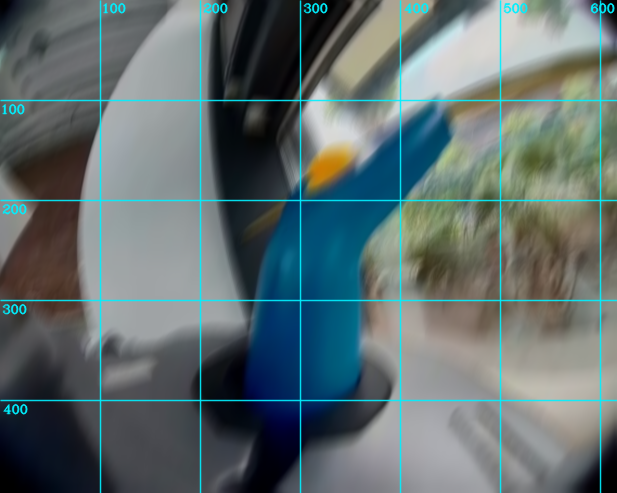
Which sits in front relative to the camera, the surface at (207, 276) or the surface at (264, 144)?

the surface at (207, 276)

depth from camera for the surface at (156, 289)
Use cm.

around 17.6 cm

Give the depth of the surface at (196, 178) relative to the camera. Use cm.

around 22.2 cm

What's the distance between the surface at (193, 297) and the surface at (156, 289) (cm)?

around 5.5 cm

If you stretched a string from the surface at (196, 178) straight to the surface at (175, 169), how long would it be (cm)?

around 4.2 cm

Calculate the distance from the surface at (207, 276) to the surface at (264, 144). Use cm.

around 23.1 cm

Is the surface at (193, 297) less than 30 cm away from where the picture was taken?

yep

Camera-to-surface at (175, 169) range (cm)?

around 20.6 cm

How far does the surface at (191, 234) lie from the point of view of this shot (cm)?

around 21.0 cm

